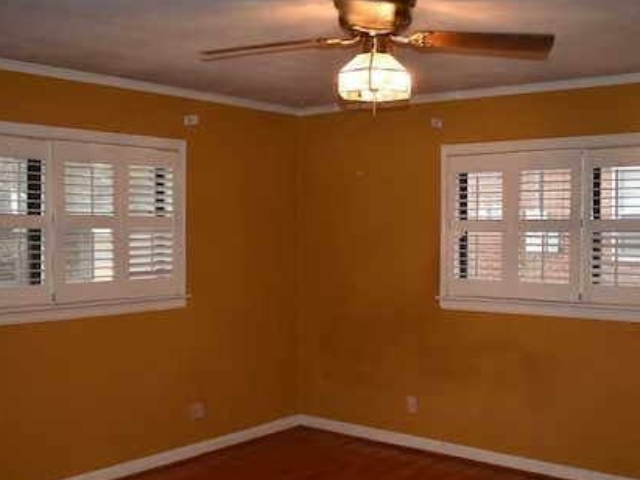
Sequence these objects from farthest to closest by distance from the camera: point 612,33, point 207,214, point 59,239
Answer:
point 207,214 > point 59,239 > point 612,33

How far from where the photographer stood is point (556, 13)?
10.6 ft

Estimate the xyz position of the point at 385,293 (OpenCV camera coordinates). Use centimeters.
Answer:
(48, 39, 555)

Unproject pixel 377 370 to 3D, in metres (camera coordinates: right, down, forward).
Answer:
(0.42, 0.95, 5.57)

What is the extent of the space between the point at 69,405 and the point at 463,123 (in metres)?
3.07

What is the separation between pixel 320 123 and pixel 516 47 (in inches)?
130

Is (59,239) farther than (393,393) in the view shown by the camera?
No

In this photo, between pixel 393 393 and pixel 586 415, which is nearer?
pixel 586 415

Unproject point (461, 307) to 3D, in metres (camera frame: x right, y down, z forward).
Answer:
(0.96, 0.46, 5.15)

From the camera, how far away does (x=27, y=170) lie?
4.34m

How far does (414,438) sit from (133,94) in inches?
118

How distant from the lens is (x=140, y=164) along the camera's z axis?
4908mm

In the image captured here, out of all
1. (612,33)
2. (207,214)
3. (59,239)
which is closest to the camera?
(612,33)

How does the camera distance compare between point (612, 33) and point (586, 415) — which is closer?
point (612, 33)

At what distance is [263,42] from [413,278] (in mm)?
2220

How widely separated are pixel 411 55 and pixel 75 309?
2.43 m

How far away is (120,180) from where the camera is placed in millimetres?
4795

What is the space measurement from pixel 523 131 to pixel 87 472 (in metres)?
3.42

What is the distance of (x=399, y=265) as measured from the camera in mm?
5470

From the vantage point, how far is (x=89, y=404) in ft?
15.2

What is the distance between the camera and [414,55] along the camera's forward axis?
13.4 feet

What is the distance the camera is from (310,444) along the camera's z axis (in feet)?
18.0

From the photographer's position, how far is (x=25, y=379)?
4333 mm
